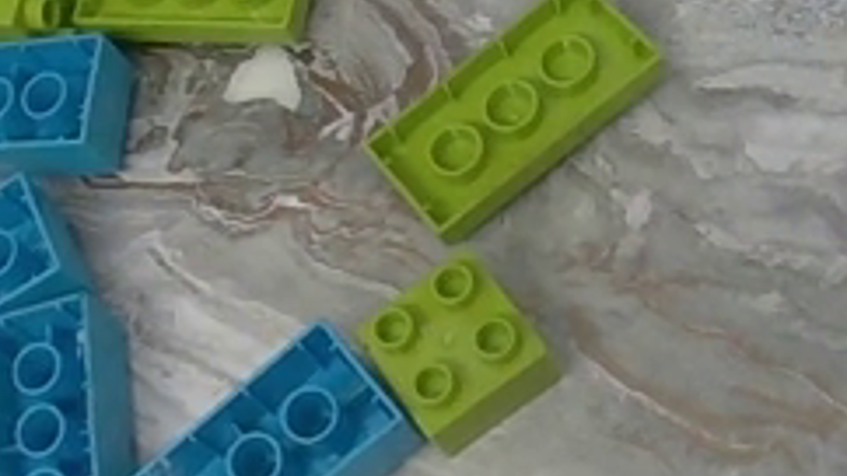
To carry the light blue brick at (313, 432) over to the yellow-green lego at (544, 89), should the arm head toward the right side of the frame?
yes
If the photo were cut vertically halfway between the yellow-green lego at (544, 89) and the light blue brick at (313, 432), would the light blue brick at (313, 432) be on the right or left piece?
left
